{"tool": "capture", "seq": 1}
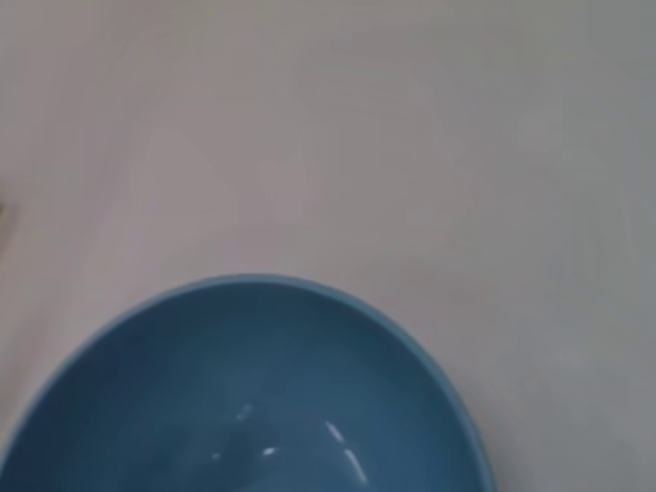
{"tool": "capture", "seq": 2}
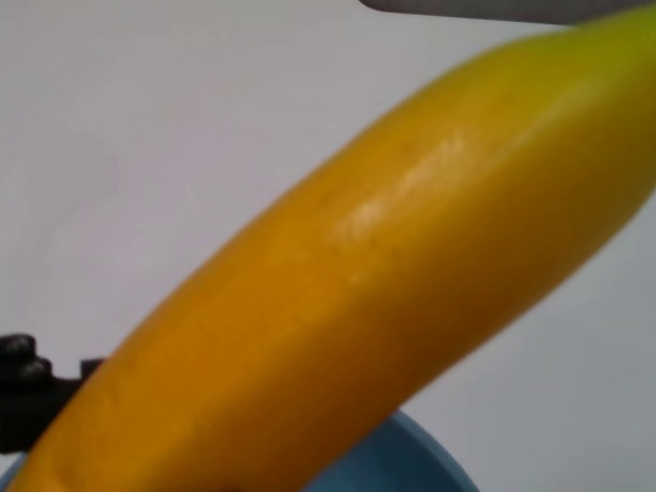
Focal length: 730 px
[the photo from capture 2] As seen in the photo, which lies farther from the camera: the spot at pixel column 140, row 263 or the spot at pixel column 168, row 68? the spot at pixel column 168, row 68
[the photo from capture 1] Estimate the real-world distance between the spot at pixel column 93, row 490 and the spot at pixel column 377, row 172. 6.4 inches
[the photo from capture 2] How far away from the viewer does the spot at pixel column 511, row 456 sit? 11.4 inches
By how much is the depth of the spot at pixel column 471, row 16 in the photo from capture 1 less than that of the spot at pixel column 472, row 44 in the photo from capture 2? 4.2 inches
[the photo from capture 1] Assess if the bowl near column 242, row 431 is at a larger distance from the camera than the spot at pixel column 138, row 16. no
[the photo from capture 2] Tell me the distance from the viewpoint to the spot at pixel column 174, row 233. 15.1 inches
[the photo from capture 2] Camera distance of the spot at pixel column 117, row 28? 19.8 inches
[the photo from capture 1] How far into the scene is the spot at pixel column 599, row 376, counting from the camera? 10.0 inches
